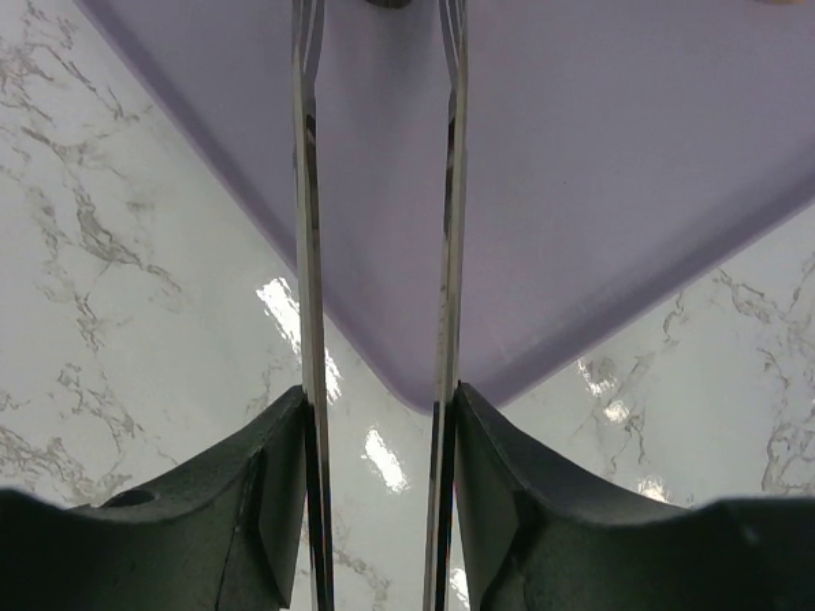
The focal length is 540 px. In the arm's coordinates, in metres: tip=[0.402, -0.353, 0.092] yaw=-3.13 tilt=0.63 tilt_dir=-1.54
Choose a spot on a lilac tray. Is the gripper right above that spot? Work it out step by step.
Lilac tray: at (643, 130)
Spot straight below the gripper: (382, 333)
Error right in the picture ≈ 0.097 m
Error up in the picture ≈ 0.078 m
Picture right, in the arm's axes = (cos(yaw), sin(yaw)) = (cos(-3.13), sin(-3.13)) = (-1.000, -0.012)
Picture up, in the arm's axes = (-sin(yaw), cos(yaw)) = (0.012, -1.000)
Move = error right × picture right + error up × picture up = 0.097 × (-1.000, -0.012) + 0.078 × (0.012, -1.000) = (-0.096, -0.079) m
Target = tip + move = (0.402, -0.353) + (-0.096, -0.079) = (0.306, -0.432) m
Length of the move = √((-0.096)² + (-0.079)²) = 0.124 m
Lined up (within 0.02 m)? 0.124 ≥ 0.02, so no
